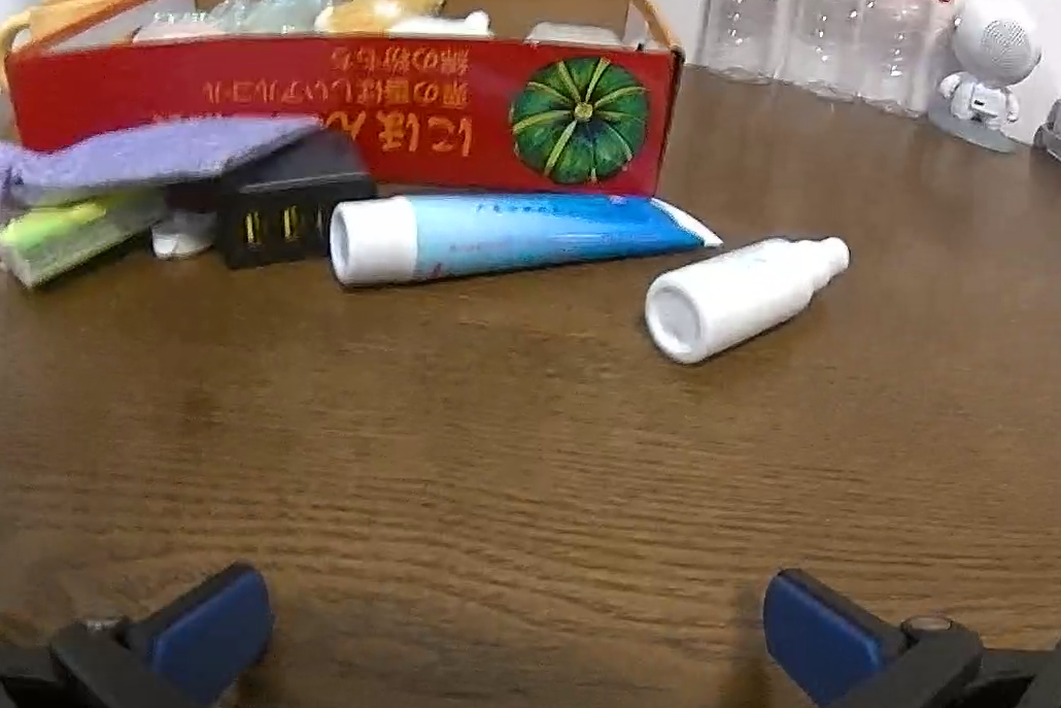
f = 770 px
How far should the jaws open to grab the small white bottle @ x=704, y=307? No need to be exact. Spell it out.
Answer:
one inch
Which sits in front relative to the camera, the red cardboard box or the blue-white tube?
Answer:
the blue-white tube
